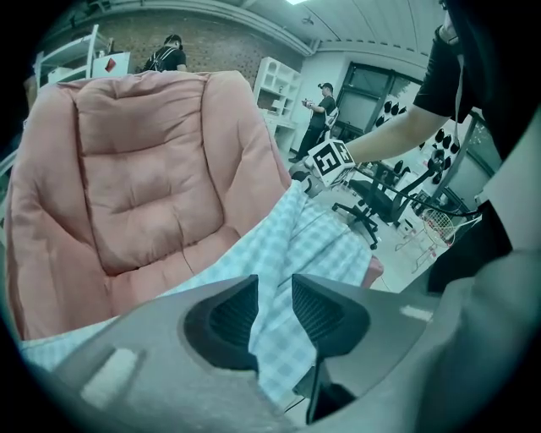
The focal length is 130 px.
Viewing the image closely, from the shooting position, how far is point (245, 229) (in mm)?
287

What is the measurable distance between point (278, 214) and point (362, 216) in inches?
55.96

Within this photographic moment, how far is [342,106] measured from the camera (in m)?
2.189

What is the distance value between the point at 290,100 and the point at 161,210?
3738 millimetres

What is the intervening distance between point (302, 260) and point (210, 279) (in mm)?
121

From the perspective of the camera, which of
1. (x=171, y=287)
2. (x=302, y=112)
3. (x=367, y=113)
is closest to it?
(x=171, y=287)

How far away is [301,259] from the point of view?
168mm

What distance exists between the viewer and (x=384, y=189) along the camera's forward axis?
49.11 inches

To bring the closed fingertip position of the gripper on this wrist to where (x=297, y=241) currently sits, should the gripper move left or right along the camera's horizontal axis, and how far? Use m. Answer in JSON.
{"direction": "right", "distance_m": 0.027}

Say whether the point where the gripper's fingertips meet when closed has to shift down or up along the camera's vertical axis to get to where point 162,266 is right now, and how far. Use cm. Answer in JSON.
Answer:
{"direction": "down", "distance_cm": 9.1}

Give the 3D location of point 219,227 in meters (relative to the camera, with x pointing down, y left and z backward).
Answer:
(0.043, 0.162, -0.357)

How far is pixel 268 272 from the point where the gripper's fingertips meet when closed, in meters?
0.049

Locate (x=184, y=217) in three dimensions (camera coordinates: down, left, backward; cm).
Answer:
(1.4, 23.9, -29.9)

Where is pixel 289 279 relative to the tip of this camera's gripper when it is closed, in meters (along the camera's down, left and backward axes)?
(0.035, -0.012, -0.045)

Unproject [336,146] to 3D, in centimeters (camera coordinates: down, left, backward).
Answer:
(-13.9, -13.2, -23.7)

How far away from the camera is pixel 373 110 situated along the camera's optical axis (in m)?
1.755

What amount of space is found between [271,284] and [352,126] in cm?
328.8

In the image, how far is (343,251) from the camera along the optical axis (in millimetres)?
180

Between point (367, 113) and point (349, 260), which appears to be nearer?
point (349, 260)

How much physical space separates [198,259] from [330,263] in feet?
1.065

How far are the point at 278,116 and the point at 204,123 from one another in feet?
9.585

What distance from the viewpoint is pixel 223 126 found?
286 mm

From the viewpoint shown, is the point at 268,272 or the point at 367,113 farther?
the point at 367,113

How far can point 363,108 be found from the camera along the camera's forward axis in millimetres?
1882

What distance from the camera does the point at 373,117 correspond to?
71.28 inches

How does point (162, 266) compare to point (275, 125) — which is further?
point (275, 125)

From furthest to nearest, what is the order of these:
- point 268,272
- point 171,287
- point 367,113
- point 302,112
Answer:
point 302,112 → point 367,113 → point 171,287 → point 268,272
